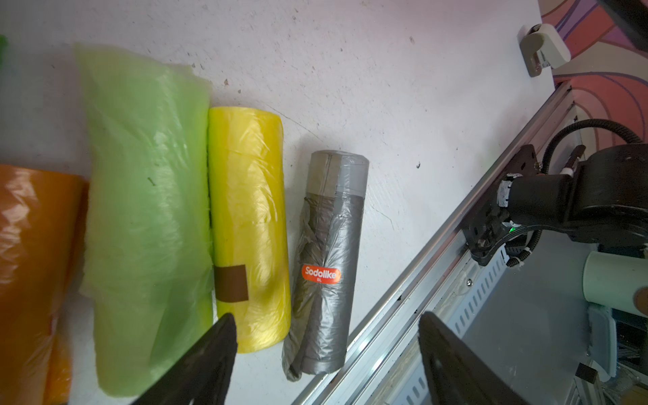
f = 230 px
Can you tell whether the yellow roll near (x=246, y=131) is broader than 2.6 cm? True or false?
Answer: True
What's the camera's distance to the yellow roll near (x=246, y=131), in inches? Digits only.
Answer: 4.8
